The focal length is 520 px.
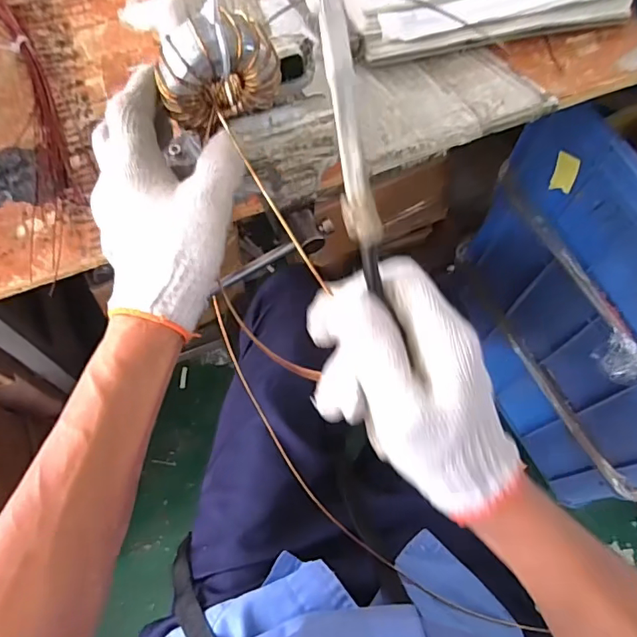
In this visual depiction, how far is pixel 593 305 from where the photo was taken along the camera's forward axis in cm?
78.2

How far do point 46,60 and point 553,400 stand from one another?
3.076 feet

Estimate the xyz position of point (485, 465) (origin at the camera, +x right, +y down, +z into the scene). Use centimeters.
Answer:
(8.8, 7.9, 26.9)

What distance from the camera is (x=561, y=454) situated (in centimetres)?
101.5

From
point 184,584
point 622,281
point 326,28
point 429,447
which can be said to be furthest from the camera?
point 622,281

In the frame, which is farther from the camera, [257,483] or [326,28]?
[257,483]

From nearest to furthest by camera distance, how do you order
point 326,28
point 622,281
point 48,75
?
point 326,28, point 48,75, point 622,281

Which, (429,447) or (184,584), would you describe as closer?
(429,447)

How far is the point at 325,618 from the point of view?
0.35 meters

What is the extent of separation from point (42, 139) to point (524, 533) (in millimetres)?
533

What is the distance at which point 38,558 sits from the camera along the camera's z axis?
0.832 ft

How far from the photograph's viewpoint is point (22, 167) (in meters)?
0.50

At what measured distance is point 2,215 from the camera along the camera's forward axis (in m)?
0.48

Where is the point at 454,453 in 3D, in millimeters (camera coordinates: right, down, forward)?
(70, 71, 262)

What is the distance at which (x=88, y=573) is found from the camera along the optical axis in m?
0.28

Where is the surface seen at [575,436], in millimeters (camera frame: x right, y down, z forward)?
(480, 226, 959)

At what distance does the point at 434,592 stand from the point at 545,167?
616 mm

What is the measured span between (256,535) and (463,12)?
54.0cm

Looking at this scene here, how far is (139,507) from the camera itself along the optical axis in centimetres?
106.1

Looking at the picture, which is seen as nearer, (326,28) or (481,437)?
(326,28)

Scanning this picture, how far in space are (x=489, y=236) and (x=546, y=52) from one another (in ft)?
1.26

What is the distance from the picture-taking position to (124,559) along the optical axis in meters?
1.02

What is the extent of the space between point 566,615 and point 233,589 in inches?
10.95
